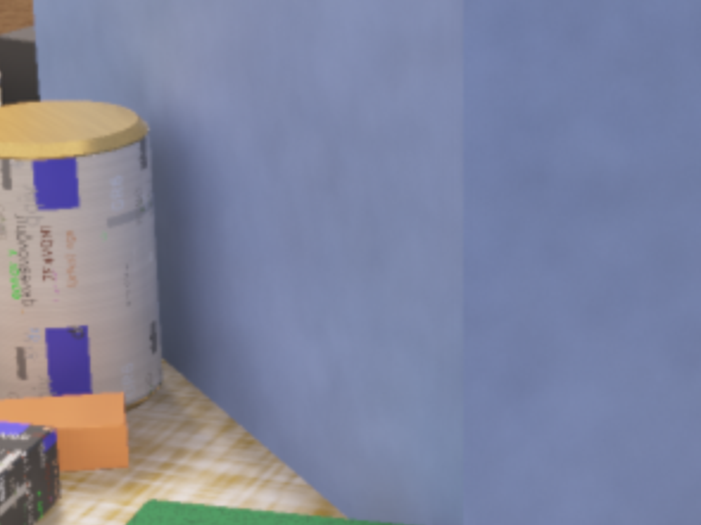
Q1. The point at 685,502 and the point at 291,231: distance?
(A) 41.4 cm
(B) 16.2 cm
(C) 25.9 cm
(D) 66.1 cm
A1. (B)

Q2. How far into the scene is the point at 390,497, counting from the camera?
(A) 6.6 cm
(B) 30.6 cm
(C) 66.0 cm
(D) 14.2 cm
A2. (C)

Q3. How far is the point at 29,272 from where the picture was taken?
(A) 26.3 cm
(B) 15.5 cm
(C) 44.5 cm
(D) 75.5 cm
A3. (D)

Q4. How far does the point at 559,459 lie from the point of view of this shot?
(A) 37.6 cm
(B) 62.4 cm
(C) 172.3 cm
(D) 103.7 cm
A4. (B)

